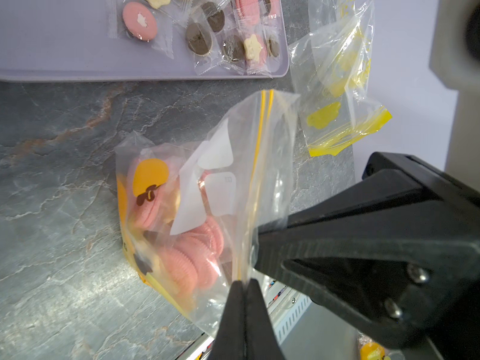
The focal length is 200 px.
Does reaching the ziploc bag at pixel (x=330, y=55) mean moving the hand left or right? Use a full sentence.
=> With respect to the fingers, the ziploc bag at pixel (x=330, y=55) is located on the right.
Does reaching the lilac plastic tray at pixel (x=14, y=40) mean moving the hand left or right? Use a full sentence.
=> With respect to the fingers, the lilac plastic tray at pixel (x=14, y=40) is located on the left.
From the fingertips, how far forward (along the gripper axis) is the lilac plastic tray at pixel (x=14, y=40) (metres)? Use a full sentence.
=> The forward offset of the lilac plastic tray at pixel (x=14, y=40) from the gripper's fingertips along the approach axis is 0.109 metres.
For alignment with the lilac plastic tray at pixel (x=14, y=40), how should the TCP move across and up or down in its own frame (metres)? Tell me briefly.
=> Move 0.162 metres left and 0.104 metres up.
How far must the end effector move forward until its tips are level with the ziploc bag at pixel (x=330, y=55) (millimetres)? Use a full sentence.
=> The along-axis distance from the fingertips to the ziploc bag at pixel (x=330, y=55) works out to 323 millimetres.
